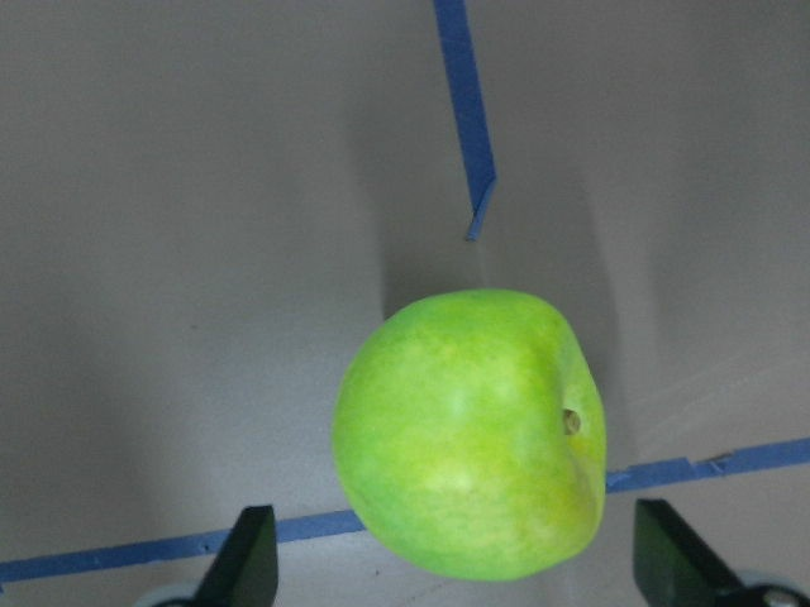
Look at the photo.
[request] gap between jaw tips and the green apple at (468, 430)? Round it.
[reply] The gap is 3 centimeters.
